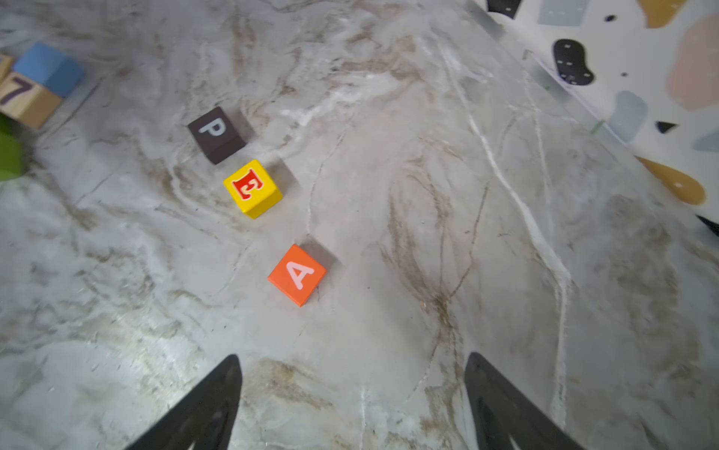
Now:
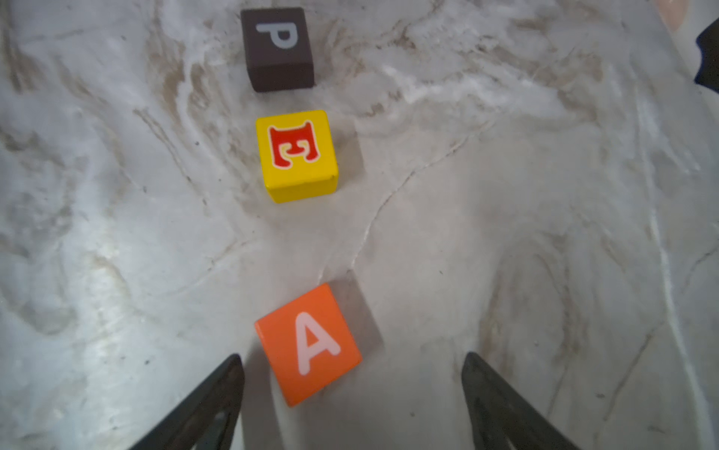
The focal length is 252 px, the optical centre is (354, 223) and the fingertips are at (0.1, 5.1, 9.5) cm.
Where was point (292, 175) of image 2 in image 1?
[254, 200]
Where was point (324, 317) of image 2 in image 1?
[299, 259]
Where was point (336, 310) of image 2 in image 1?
[305, 254]
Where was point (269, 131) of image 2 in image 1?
[232, 183]
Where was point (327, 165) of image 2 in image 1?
[270, 186]
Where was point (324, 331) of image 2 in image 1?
[302, 266]
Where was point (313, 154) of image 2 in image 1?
[260, 184]
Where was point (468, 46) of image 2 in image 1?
[326, 72]
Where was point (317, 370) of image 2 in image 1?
[306, 284]
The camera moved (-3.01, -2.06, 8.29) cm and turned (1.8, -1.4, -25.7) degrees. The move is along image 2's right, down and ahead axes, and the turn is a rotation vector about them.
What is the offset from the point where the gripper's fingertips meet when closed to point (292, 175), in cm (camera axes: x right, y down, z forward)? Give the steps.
Match in image 1: (254, 200)
Lens distortion: small, but non-square pixels can throw off triangulation
Depth ~ 9.6 cm
Right of the camera = (x - centre x) * depth / focal length = (292 - 354) * 9.6 / 252 = -2.4 cm
Down from the camera = (y - centre y) * depth / focal length = (175 - 223) * 9.6 / 252 = -1.8 cm
Offset = (right, down, depth) - fingertips = (-2.4, -1.8, 9.6) - (0.1, 5.1, 9.5) = (-2.5, -6.9, 0.1) cm
If I closed now, would that point be between the fingertips? no
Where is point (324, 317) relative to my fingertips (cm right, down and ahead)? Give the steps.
Match in image 1: (299, 259)
Lens distortion: small
Corrected for the turn = (299, 259) rotated by (-1.8, 1.4, 25.7) degrees = (293, 241)
Disparity in y = 241 - 317 = -76 px
Pixels from centre = 241 - 223 = 18 px
Depth = (focal length * move down - pixels from centre * move ahead) / disparity = (252 * (-2.06) - 18 * 8.29) / (-76) = (-519.12 - 149.22) / (-76) = -668.34 / (-76) = 8.8 cm
Right of the camera ~ -1.0 cm
Down from the camera ~ 3.0 cm
Offset = (right, down, depth) - fingertips = (-1.0, 3.0, 8.8) - (0.1, 5.1, 9.5) = (-1.1, -2.1, -0.7) cm
If I closed now, would that point be between the fingertips? no
